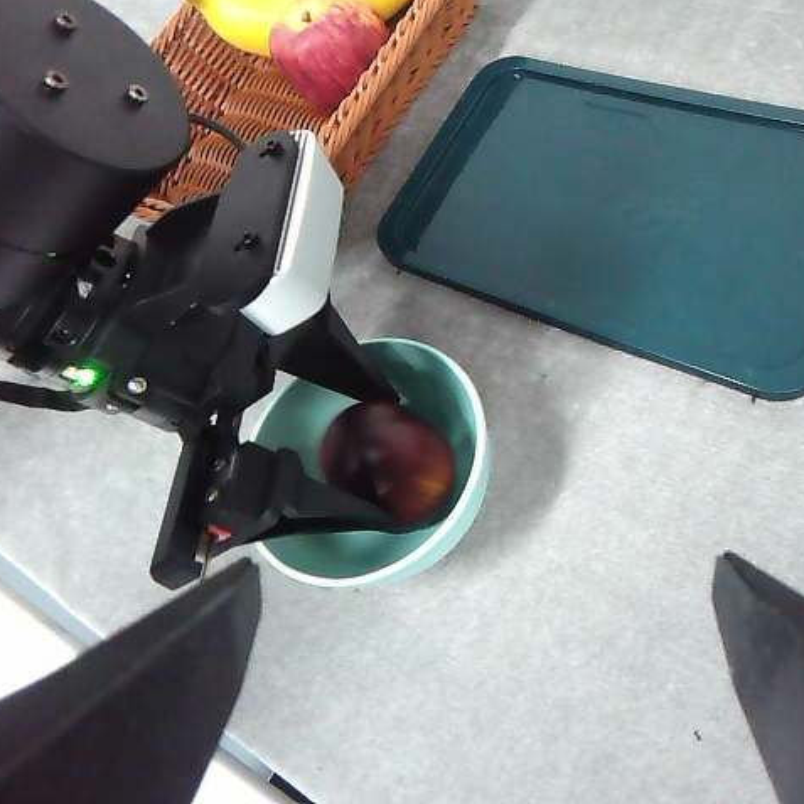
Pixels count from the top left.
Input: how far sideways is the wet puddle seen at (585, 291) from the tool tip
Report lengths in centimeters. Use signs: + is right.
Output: not in this picture
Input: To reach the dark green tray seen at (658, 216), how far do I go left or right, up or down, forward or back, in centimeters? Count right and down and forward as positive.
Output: [+9.2, -1.4, +31.6]
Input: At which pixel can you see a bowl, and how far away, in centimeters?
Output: (469, 418), 34.0 centimetres
